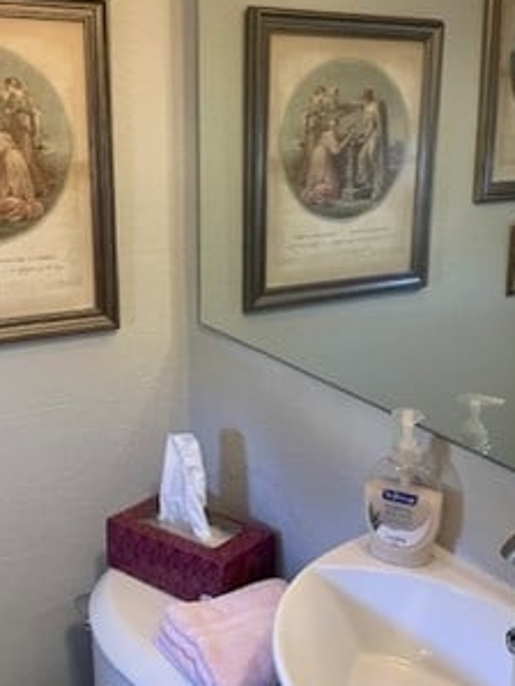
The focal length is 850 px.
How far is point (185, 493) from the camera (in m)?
1.524
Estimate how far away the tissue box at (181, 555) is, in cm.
147.7
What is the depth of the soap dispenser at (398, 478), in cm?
115.6
